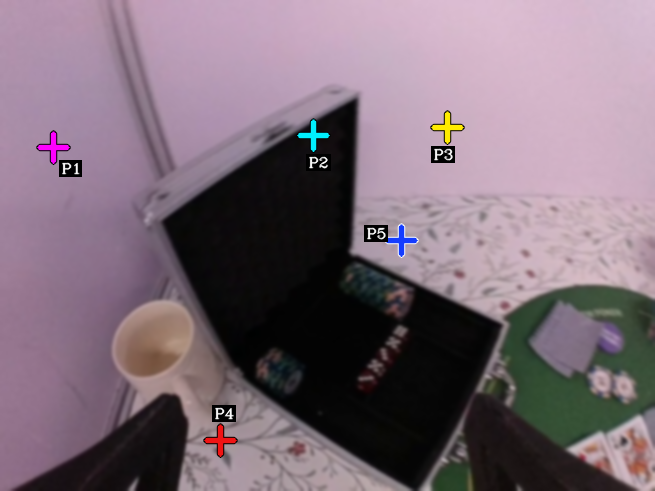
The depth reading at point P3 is 47.5 centimeters.
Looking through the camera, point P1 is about 28.8 centimeters away.
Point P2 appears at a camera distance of 27.7 centimeters.
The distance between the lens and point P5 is 48.6 centimeters.
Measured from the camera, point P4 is 29.7 centimeters away.
